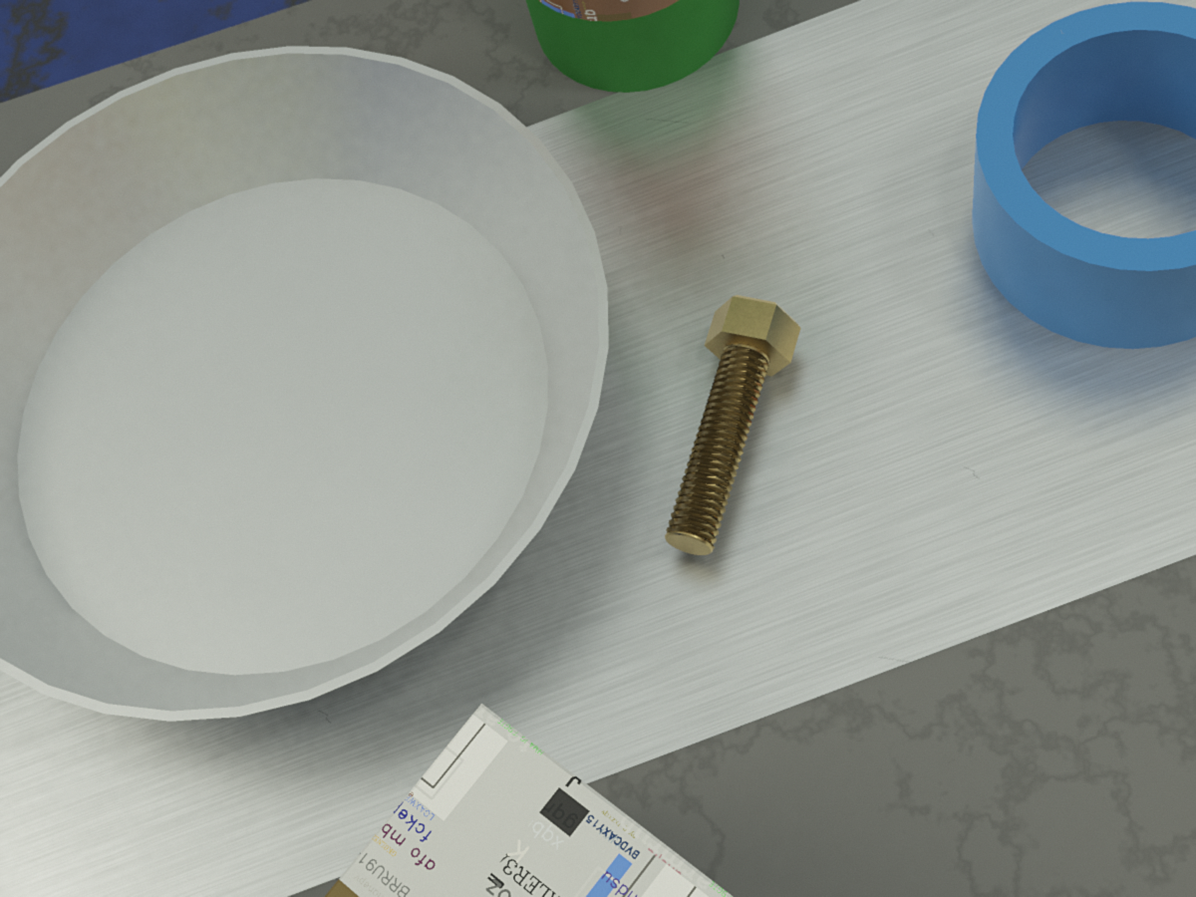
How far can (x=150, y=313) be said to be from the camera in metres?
0.62

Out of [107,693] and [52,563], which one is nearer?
[107,693]

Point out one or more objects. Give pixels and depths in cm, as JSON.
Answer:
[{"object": "pan", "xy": [279, 377], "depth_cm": 59.7}]

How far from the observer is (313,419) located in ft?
1.93

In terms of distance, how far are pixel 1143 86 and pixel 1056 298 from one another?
86 mm

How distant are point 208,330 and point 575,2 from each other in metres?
0.17

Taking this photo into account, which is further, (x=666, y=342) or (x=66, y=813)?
(x=666, y=342)

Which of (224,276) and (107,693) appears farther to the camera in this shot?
(224,276)

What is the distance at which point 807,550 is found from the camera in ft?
1.78

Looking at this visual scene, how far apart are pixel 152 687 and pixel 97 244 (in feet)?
0.58

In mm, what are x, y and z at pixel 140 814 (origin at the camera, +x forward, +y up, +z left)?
(542, -113, 142)

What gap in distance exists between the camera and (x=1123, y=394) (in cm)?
54.7

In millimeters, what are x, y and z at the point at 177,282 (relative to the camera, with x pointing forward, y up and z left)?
(621, 59, 149)

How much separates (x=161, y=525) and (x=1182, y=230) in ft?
1.14

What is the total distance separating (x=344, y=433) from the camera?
583mm

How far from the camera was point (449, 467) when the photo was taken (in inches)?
22.49

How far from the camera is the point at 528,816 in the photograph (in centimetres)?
41.8

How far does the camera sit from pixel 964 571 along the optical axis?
0.53m
